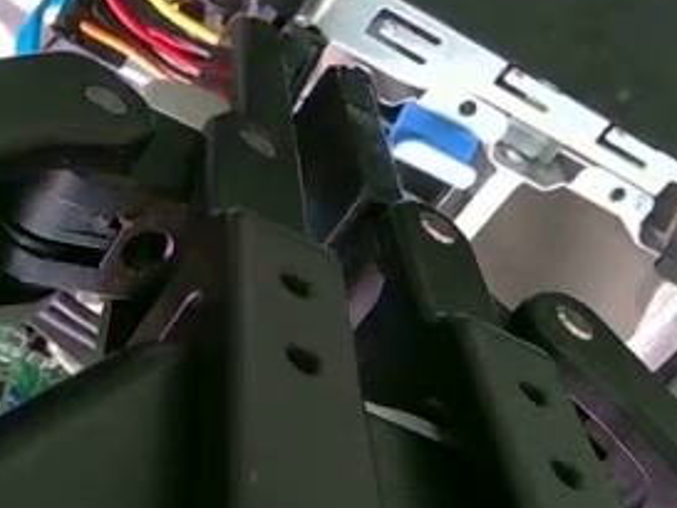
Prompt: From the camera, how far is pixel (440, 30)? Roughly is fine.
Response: It's roughly 0.16 m from the lens.

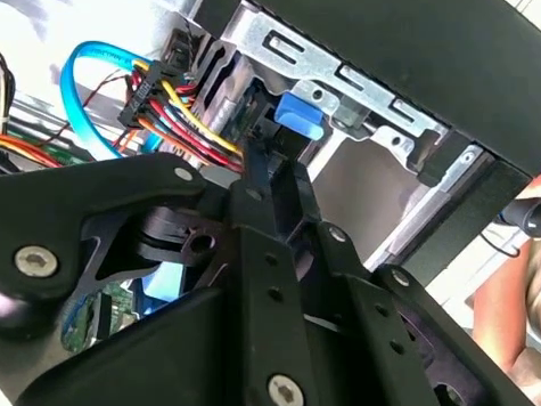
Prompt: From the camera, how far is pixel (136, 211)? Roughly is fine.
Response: It's roughly 0.10 m from the lens.

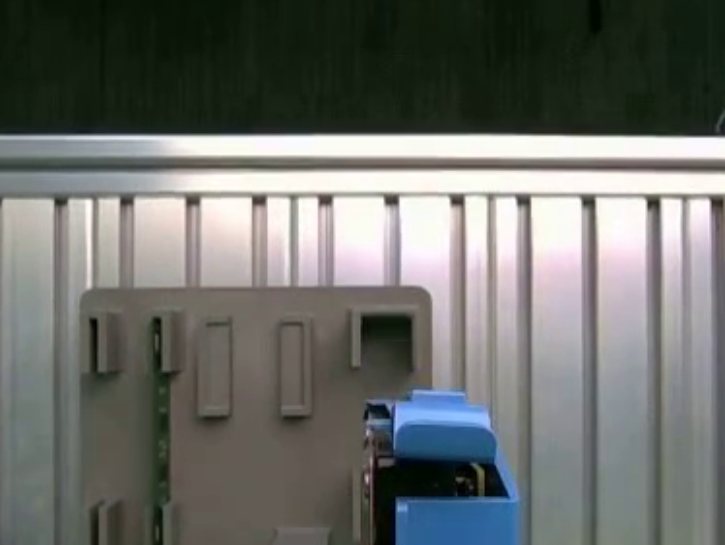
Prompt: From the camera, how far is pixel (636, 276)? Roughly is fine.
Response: It's roughly 0.46 m from the lens.

